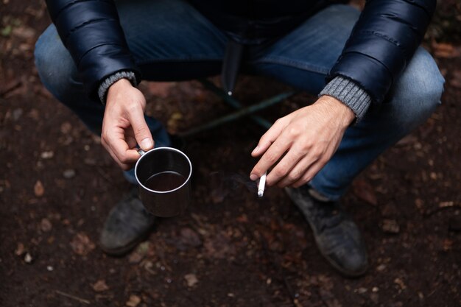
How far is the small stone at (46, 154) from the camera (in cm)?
311.5
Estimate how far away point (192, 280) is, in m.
2.658
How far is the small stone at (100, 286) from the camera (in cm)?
262.1
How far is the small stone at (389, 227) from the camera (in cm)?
284.2
